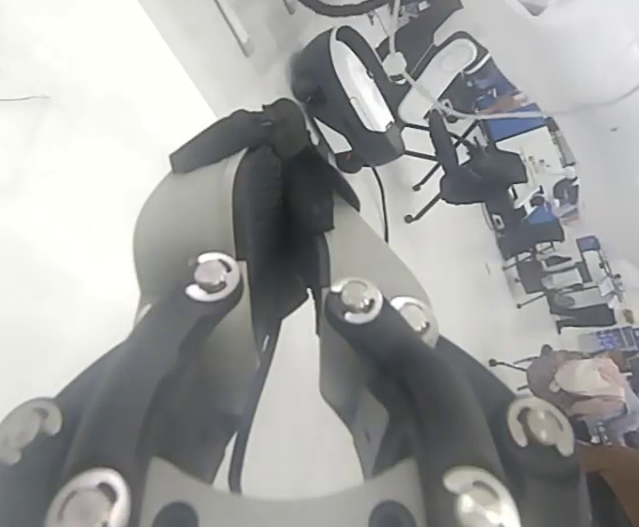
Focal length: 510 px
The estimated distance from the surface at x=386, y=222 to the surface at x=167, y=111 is 240 cm.
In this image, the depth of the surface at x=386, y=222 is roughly 284 cm.
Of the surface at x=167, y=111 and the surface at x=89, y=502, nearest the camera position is the surface at x=89, y=502.
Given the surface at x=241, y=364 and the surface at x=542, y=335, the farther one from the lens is the surface at x=542, y=335.
